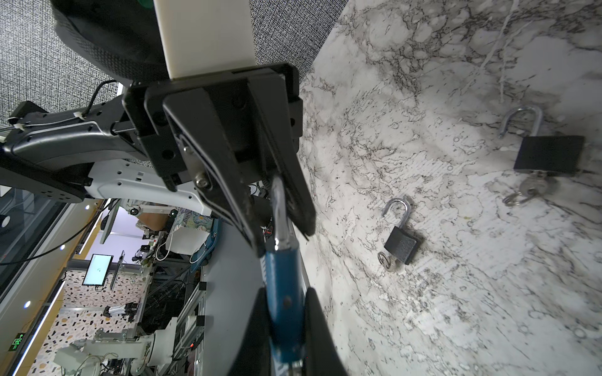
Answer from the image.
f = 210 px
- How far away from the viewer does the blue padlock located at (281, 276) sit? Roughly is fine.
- 0.07 metres.
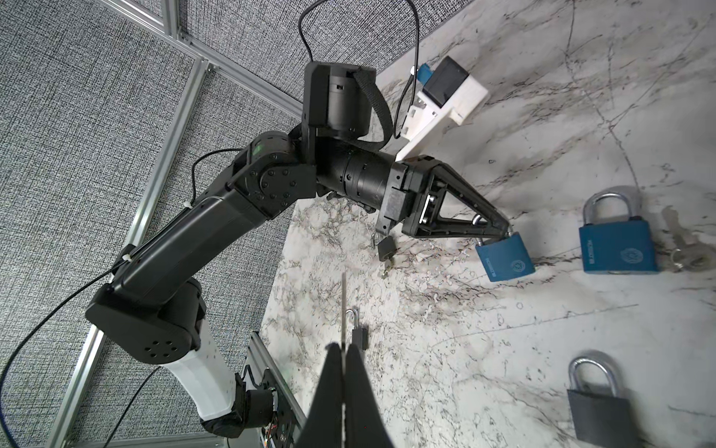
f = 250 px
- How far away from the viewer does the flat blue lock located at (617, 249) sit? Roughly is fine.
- 0.19 metres.
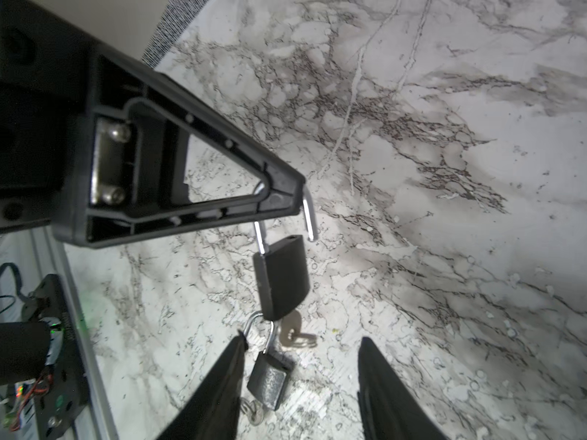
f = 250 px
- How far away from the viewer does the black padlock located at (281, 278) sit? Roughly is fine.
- 0.11 metres.
